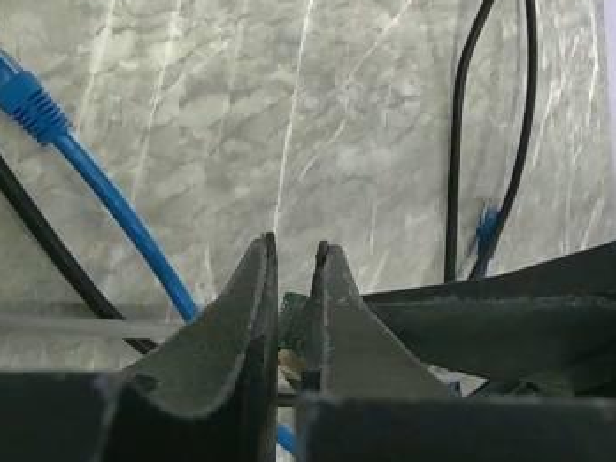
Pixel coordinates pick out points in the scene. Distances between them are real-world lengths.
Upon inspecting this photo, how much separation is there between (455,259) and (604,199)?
289 millimetres

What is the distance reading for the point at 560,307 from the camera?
148 millimetres

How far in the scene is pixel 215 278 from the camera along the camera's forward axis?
0.992 feet

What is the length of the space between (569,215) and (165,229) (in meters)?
0.425

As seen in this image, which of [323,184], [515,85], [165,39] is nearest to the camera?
[165,39]

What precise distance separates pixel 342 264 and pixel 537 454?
0.096m

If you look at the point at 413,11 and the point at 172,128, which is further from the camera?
the point at 413,11

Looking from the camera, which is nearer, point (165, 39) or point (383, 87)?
point (165, 39)

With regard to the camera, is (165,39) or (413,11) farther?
(413,11)

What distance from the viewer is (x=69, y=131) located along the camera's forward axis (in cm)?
22.6

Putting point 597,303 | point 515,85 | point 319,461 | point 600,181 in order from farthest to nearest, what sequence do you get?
point 600,181 > point 515,85 > point 597,303 > point 319,461

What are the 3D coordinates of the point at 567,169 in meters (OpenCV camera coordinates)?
(0.225, -0.054, 0.590)

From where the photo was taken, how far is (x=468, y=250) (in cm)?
46.4

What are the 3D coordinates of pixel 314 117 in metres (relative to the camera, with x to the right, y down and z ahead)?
(0.003, -0.057, 0.344)

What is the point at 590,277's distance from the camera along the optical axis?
0.486ft

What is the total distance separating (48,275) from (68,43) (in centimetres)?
8.2

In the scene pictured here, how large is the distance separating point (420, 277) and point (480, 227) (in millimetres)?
79

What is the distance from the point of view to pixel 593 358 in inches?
6.53

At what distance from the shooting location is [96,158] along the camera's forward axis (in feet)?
0.842

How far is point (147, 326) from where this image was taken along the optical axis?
10.82 inches

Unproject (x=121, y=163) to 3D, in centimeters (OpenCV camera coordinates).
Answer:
(-7.1, -2.6, 26.4)

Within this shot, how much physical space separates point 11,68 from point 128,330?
0.345 feet

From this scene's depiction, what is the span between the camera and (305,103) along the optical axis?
1.111 ft
